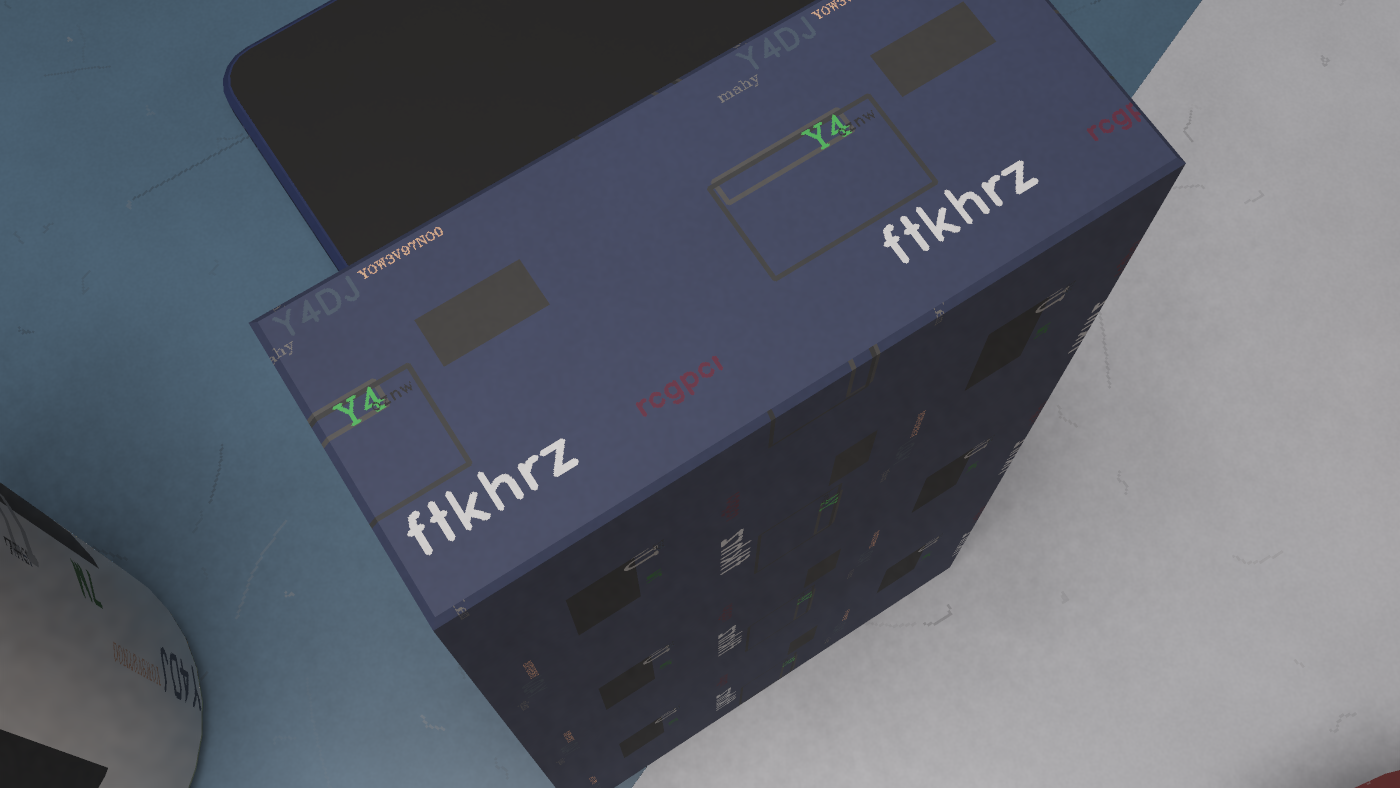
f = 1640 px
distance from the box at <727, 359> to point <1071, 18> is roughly 0.241 metres
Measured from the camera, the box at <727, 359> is 0.157 metres away.
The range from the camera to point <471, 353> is 0.157 metres.
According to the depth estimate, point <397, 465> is 0.154 metres from the camera.
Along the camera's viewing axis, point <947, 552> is 0.305 metres out.
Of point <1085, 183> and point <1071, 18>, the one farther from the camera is point <1071, 18>.
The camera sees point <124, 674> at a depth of 0.271 metres.
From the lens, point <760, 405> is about 0.156 metres away.
